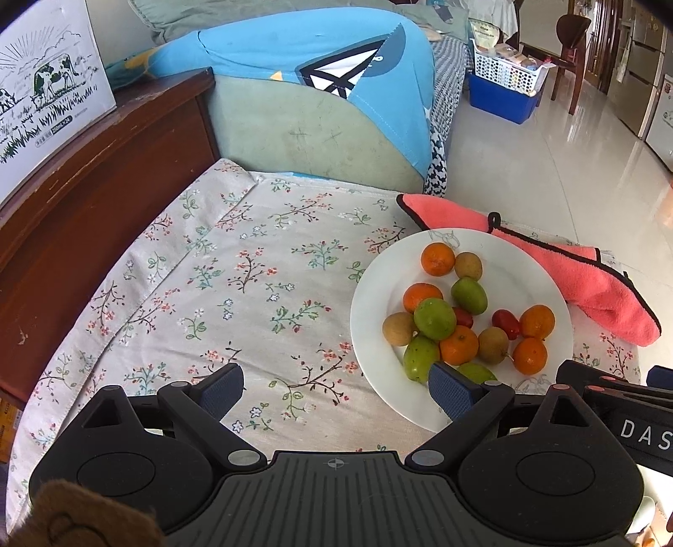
For this image, determine the depth of the white plate located at <534, 269>.

26.5 cm

Say which is nearer to the lens: the point at <317, 391> or the point at <368, 132>.

The point at <317, 391>

Say the depth of the dark wooden cabinet located at <85, 189>.

23.3 cm

How much distance separates the camera from the floral tablecloth located at <261, 286>?

30.3 cm

I want to know how far the point at <512, 177> is from the camera.

96.5 cm

Check whether the distance from the camera to the point at <382, 422> is below 30 cm. (yes/no)

Yes

Give me the difference in range between the point at <551, 99> and the point at <395, 337>, the first being farther.

144.0 cm

